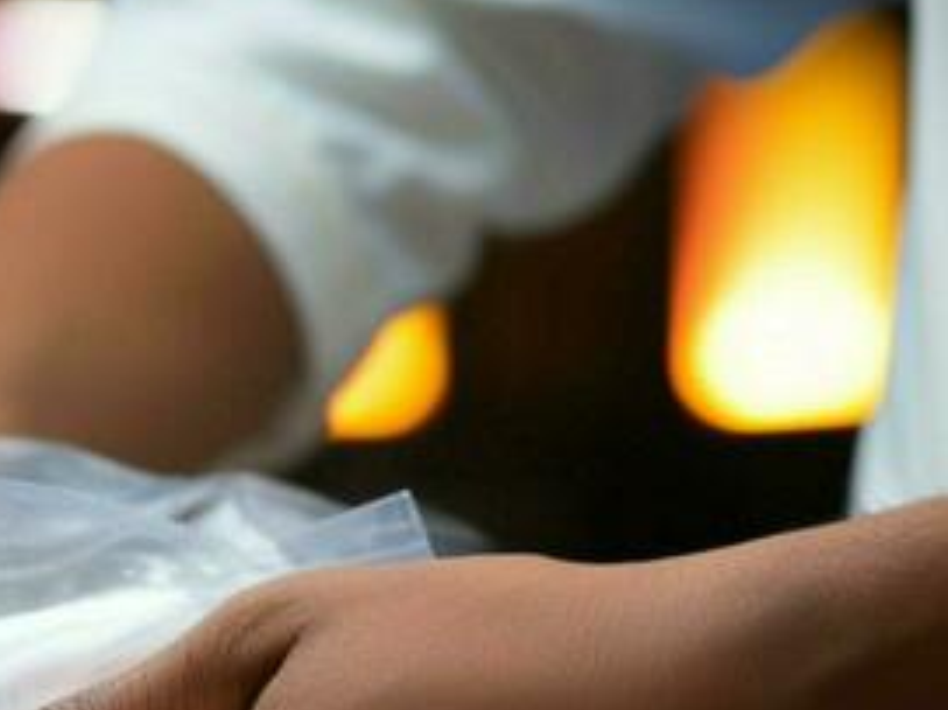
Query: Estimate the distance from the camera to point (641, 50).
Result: 1.55m
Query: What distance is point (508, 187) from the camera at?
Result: 1.55m
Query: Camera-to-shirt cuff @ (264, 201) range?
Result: 1.49m
